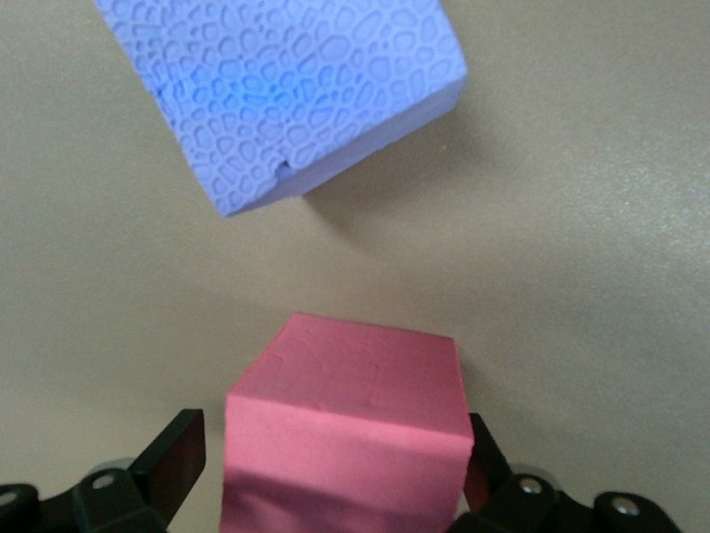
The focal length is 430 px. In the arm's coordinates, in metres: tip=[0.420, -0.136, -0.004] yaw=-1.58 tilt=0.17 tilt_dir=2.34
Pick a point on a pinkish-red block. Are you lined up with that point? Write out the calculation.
Pinkish-red block: pixel (348, 435)
Spot straight below the gripper: (334, 426)
Gap right in the image ≈ 0.016 m
Gap up in the image ≈ 0.036 m (measured in the arm's xy plane; from this camera angle, the point appears below the landing spot)
Image right, in the arm's axes = (cos(yaw), sin(yaw)) = (cos(-1.58), sin(-1.58)) = (-0.009, -1.000)
Image up, in the arm's axes = (-sin(yaw), cos(yaw)) = (1.000, -0.009)
Move = gap right × image right + gap up × image up = 0.016 × (-0.009, -1.000) + 0.036 × (1.000, -0.009) = (0.036, -0.016) m
Goal = tip + move = (0.420, -0.136) + (0.036, -0.016) = (0.456, -0.152) m
Length of the move = √(0.036² + (-0.016)²) = 0.039 m
Lined up (within 0.02 m)? 0.039 ≥ 0.02, so no
